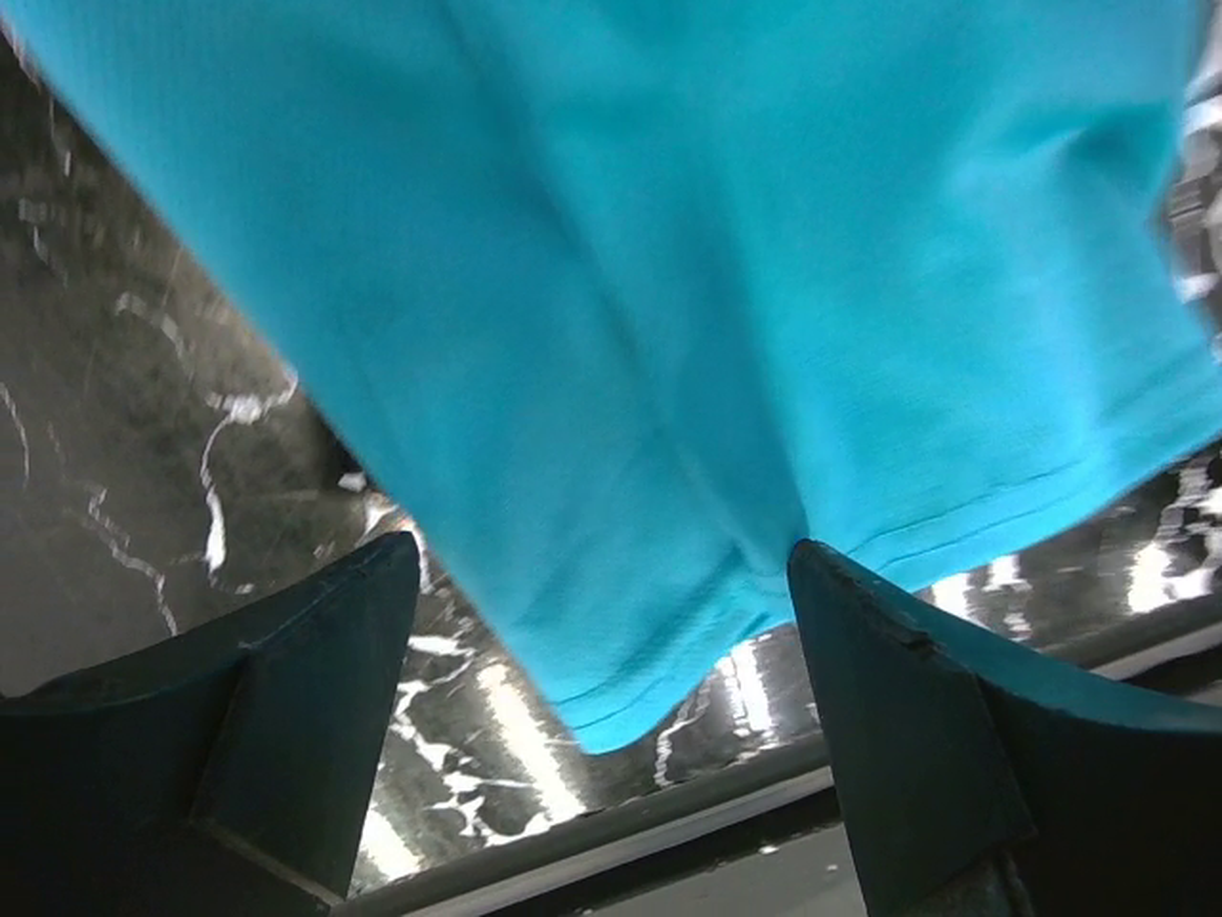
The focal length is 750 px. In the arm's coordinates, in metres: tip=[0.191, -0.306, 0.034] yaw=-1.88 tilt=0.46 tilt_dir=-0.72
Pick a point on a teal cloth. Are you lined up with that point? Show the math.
Teal cloth: at (663, 291)
Where the gripper would land: (599, 546)
Gap right in the picture: about 0.010 m
Gap up in the picture: about 0.053 m
Picture right, in the arm's axes = (cos(yaw), sin(yaw)) = (cos(-1.88), sin(-1.88)) = (-0.304, -0.953)
Picture up, in the arm's axes = (-sin(yaw), cos(yaw)) = (0.953, -0.304)
Move = gap right * picture right + gap up * picture up = 0.010 * (-0.304, -0.953) + 0.053 * (0.953, -0.304) = (0.047, -0.026) m
New position = tip + move = (0.191, -0.306) + (0.047, -0.026) = (0.238, -0.332) m
Length of the move = sqrt(0.047^2 + (-0.026)^2) = 0.054 m
Lined up (within 0.02 m)? 0.054 >= 0.02, so no
